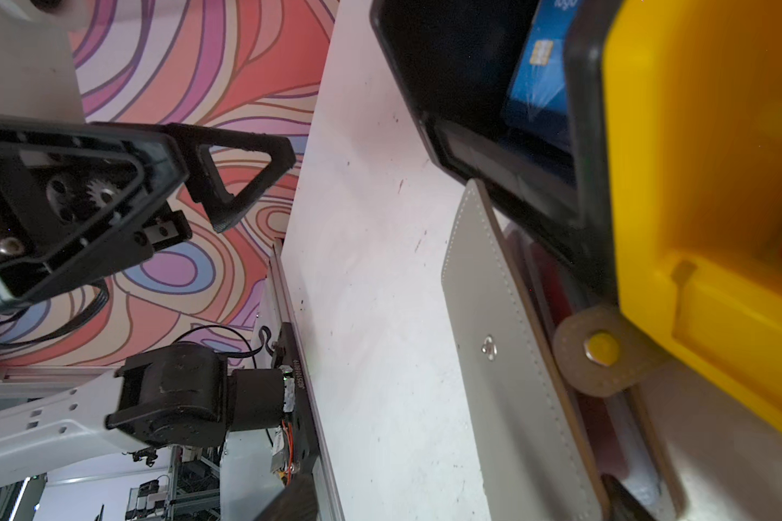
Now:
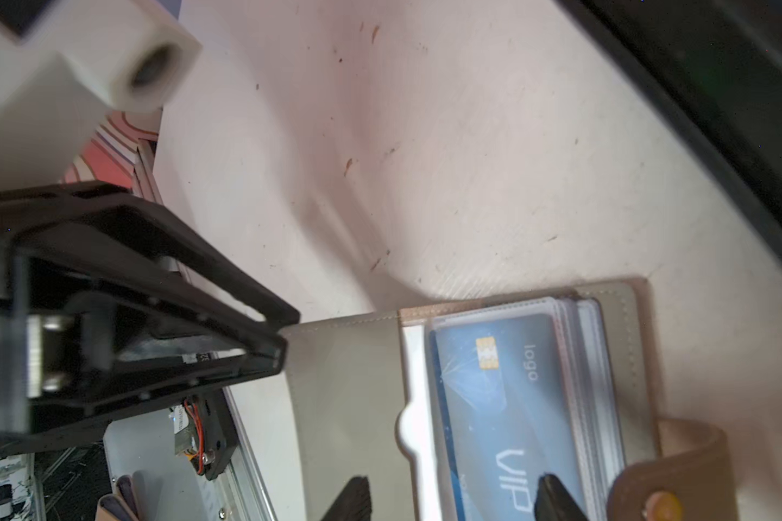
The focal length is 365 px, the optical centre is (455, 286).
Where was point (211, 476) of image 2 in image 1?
[296, 488]
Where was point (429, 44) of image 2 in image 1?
hidden
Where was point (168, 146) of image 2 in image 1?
[292, 234]
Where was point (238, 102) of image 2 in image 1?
[338, 180]
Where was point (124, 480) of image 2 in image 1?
out of view
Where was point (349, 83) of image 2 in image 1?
[402, 132]
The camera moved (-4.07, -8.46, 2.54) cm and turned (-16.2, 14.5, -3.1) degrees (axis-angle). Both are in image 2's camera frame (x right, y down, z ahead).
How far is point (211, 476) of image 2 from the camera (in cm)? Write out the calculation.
In image 1: (296, 488)
Lens distortion: small, but non-square pixels can throw off triangulation
Depth by eye: about 33.1 cm
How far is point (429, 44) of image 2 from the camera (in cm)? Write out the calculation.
In image 1: hidden, so can't triangulate
Depth by eye: about 15.9 cm
